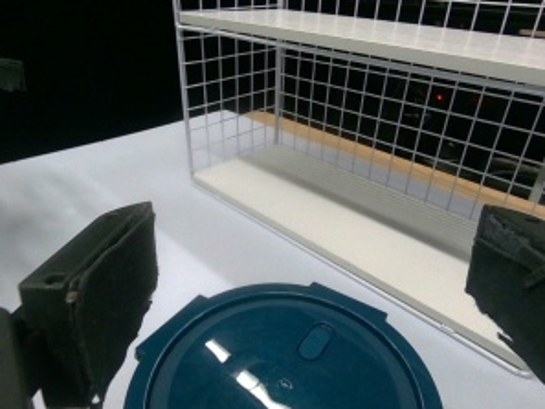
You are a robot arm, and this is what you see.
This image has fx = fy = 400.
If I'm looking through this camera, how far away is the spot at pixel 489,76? about 23.8 cm
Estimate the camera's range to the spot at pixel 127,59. about 85.2 cm
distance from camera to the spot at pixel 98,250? about 7.1 cm
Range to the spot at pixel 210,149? about 60.2 cm
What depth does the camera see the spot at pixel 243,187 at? about 47.6 cm
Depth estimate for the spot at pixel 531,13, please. about 40.6 cm
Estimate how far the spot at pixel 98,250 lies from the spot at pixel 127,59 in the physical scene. about 88.8 cm
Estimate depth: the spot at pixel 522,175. about 45.8 cm
